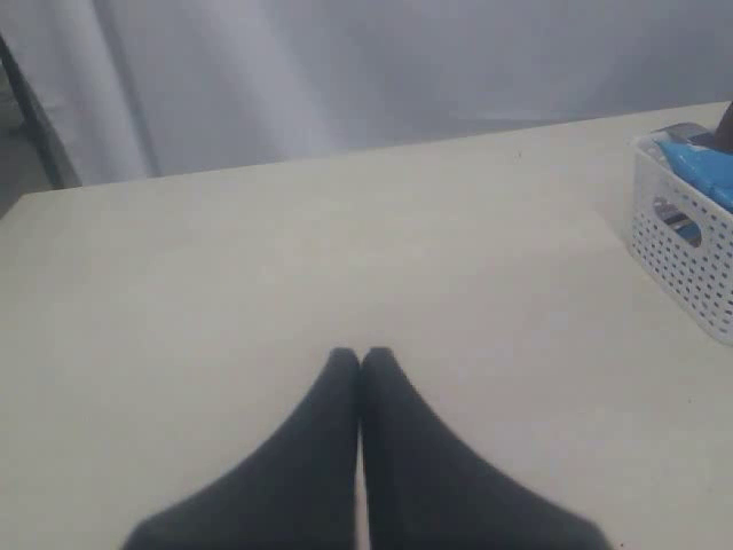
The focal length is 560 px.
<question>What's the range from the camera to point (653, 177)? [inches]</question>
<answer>15.8 inches</answer>
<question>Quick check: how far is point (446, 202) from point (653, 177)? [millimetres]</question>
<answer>208 millimetres</answer>
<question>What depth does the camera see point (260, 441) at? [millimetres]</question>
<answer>345 millimetres</answer>
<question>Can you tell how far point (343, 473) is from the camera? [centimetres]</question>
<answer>7.1 centimetres</answer>
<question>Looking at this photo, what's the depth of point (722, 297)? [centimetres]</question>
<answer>36.9 centimetres</answer>
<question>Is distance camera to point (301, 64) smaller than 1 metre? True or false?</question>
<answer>true</answer>
